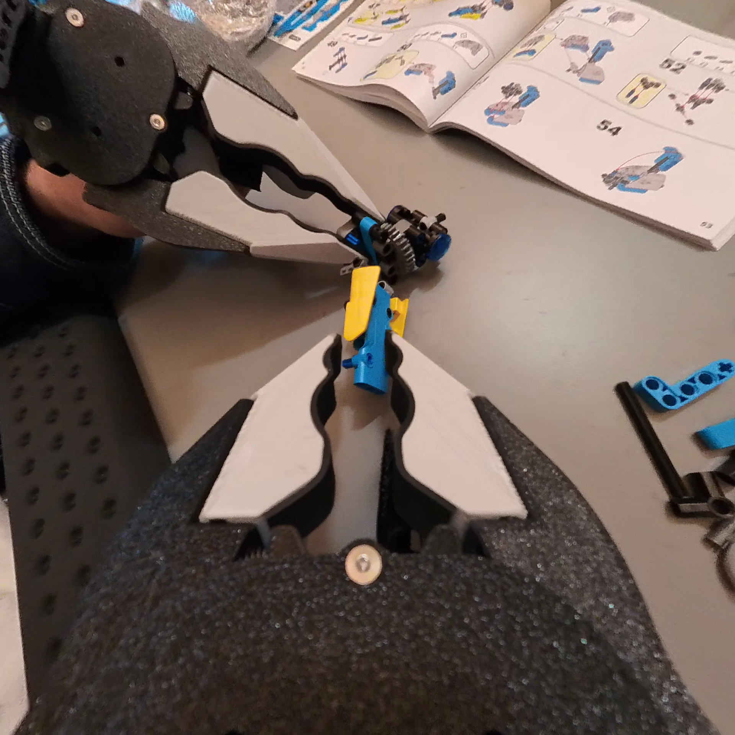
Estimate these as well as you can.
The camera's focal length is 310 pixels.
nearest pick (the spot at pixel 85,6, the spot at pixel 55,507):
The spot at pixel 85,6.
range to the spot at pixel 343,495:
156 mm.
viewer distance to the spot at pixel 48,614:
155 mm.
the spot at pixel 407,465 camera distance:
73 mm.
3D dist the spot at pixel 404,288 to the spot at pixel 407,465:
135 mm.
camera-to-spot at pixel 502,696 distance:
39 mm.
